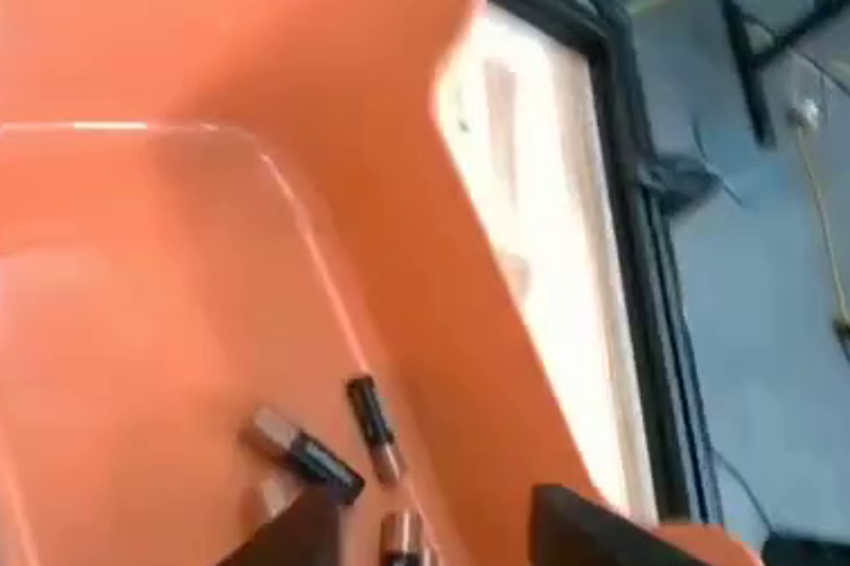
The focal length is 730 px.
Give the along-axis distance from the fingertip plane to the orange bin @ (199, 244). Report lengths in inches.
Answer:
7.3 inches or so.
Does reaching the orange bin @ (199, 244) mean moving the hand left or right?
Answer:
Easy: left.
